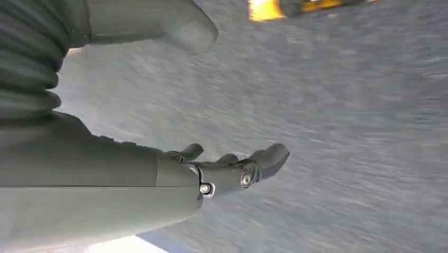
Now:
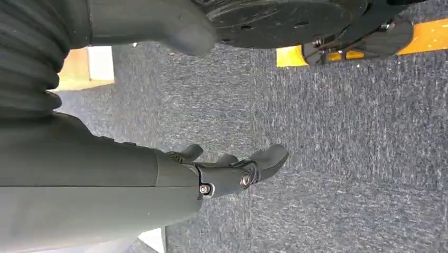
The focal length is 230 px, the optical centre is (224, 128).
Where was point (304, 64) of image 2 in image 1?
[281, 15]
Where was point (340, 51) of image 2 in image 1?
[314, 0]
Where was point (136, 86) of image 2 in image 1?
[105, 52]
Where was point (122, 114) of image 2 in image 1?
[94, 84]
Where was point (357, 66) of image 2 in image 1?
[332, 15]
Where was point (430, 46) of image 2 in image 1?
out of view
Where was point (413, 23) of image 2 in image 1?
out of view
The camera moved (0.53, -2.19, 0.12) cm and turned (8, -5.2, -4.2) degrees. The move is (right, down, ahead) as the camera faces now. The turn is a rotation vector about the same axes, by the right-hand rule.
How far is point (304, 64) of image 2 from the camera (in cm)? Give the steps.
In image 1: (281, 15)
Lens distortion: small
With the camera's turn undone = (281, 15) rotated by (-8, 5.2, 4.2) degrees = (307, 55)
Shift in y = 55 - 64 = -9 px, too small to triangulate
Estimated depth ≈ 57.4 cm
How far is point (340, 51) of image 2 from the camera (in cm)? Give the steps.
In image 1: (314, 0)
Lens distortion: small
With the camera's turn undone = (314, 0) rotated by (-8, 5.2, 4.2) degrees = (340, 42)
Shift in y = 42 - 51 = -9 px, too small to triangulate
Estimated depth ≈ 47.5 cm
